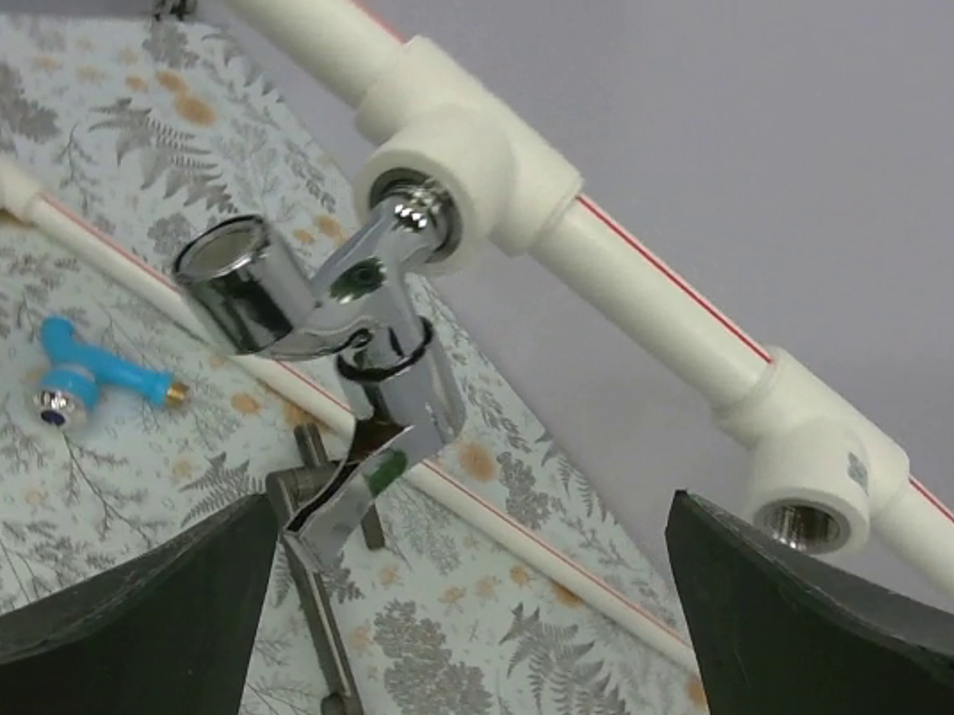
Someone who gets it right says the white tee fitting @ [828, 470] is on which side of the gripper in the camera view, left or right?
Right
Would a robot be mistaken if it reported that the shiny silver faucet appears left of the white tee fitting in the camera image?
No
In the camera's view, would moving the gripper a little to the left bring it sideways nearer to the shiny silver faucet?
Yes
